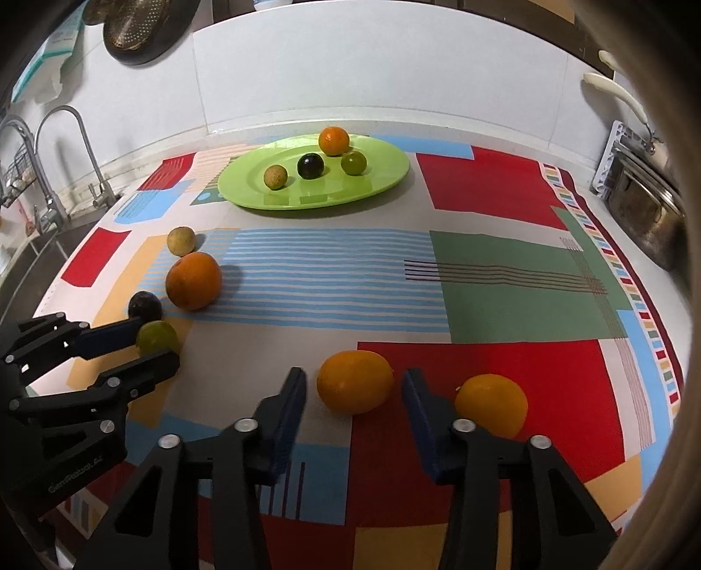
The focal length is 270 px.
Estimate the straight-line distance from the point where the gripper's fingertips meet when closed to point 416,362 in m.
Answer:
0.04

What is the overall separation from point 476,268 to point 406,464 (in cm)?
14.8

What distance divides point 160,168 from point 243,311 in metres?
0.40

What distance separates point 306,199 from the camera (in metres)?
0.23

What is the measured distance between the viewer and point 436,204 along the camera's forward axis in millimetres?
247

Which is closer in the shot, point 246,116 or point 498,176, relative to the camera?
point 498,176

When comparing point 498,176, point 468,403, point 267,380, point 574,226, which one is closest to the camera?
point 468,403

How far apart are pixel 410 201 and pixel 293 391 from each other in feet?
0.71

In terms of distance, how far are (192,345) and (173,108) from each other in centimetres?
44.4

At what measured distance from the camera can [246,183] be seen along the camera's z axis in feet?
0.86

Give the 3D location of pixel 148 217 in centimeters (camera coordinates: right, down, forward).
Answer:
(-26.3, -10.8, 25.9)

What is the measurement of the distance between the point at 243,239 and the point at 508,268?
8.75 inches

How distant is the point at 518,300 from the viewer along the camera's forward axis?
17.1 centimetres

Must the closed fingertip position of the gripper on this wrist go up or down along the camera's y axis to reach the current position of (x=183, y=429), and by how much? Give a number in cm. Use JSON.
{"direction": "down", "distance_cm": 3.4}

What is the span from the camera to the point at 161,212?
26.2cm

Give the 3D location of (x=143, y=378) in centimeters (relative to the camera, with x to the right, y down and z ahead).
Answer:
(-10.8, 3.9, 10.3)

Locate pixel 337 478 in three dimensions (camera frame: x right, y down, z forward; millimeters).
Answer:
(-8, 82, 105)

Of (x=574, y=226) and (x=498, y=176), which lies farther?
(x=498, y=176)

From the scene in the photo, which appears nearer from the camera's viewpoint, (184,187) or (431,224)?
(431,224)

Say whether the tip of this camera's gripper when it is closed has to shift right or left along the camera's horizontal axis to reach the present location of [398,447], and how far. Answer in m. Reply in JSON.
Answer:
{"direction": "right", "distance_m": 0.020}

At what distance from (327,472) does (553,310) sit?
188 mm

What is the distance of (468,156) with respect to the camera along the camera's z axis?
1.068 ft

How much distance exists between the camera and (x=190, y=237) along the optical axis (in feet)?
0.65

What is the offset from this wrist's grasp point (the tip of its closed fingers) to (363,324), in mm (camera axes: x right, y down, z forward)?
(5, -23, 31)

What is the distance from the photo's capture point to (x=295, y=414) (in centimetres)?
9.3

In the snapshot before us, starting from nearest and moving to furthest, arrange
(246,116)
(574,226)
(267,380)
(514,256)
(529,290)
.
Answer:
(267,380) → (529,290) → (514,256) → (574,226) → (246,116)

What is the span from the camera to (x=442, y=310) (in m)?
0.17
